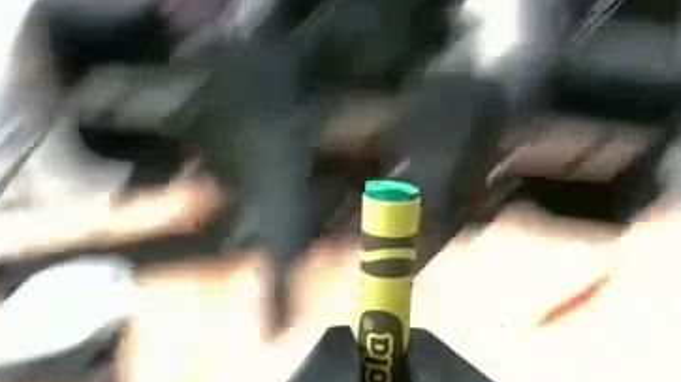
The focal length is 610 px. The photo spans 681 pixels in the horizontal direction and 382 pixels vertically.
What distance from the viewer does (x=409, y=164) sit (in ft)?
0.509

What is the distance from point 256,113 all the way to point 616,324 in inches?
16.79

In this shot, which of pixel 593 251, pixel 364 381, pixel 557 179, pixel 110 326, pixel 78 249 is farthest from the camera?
pixel 78 249

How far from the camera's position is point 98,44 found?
0.560 ft

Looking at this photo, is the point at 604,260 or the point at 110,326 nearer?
the point at 110,326

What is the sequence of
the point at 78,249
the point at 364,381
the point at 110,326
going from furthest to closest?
the point at 78,249 > the point at 110,326 > the point at 364,381

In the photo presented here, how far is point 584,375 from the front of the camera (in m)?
0.437

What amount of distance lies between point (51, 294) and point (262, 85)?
466 millimetres

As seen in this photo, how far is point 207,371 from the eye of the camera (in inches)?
18.75

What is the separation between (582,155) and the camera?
0.181 meters

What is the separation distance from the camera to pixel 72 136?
0.621ft

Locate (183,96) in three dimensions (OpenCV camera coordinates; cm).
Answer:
(-4.4, -2.6, 17.4)

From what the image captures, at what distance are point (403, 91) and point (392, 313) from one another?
0.097 m

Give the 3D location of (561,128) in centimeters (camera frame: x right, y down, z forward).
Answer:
(6.4, -1.8, 18.1)

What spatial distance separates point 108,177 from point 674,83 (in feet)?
0.566

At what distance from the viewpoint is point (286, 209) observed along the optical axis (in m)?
0.139

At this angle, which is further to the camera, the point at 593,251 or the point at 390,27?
the point at 593,251

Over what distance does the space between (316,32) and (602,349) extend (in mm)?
386

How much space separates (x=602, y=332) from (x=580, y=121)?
1.166 feet

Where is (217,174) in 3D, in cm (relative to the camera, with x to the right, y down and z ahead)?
(-3.5, -0.5, 17.5)

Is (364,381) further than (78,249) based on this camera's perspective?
No

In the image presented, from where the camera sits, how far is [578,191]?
0.198 m

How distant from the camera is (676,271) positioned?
1.790ft
